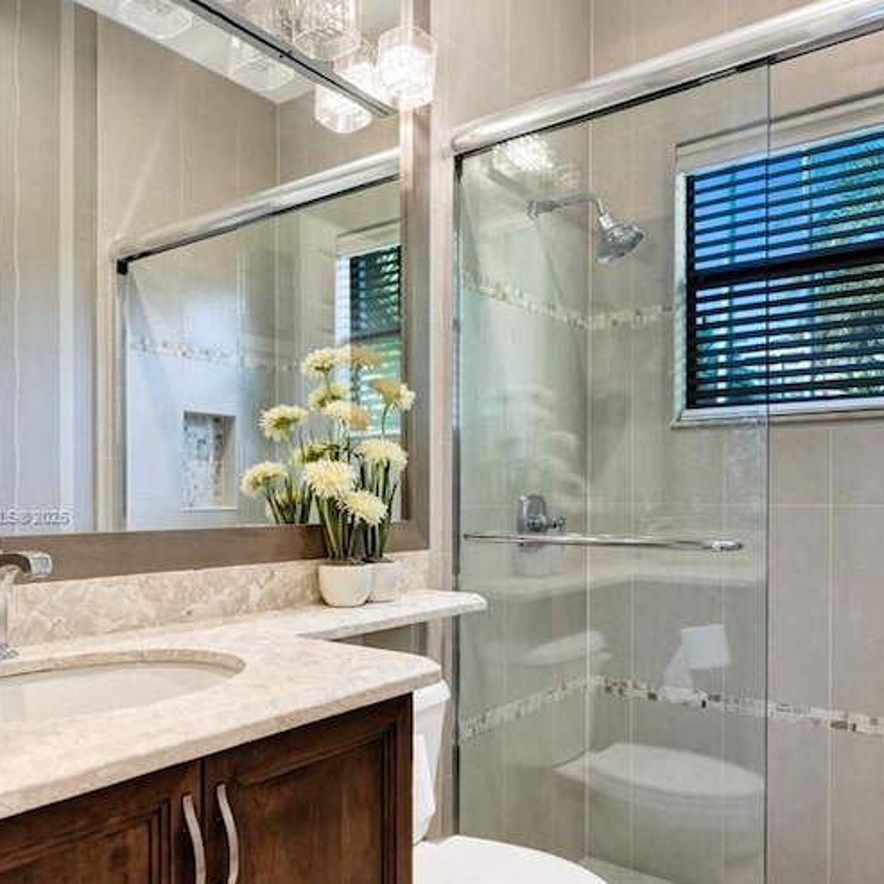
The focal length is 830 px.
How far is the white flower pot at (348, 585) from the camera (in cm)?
164.2
